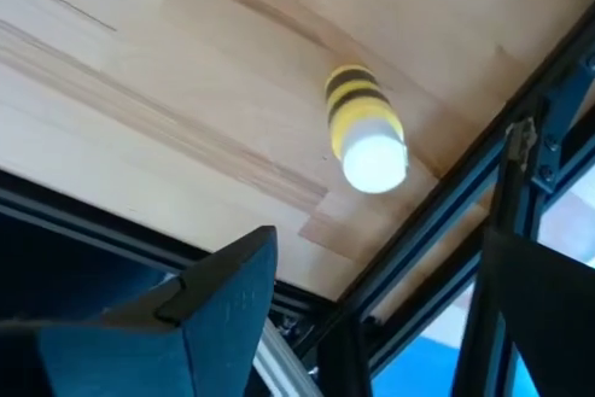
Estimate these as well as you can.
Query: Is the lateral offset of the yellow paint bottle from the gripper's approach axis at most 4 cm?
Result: Yes.
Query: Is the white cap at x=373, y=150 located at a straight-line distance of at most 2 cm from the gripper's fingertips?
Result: No.
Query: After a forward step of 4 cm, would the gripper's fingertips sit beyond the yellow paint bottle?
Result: No.
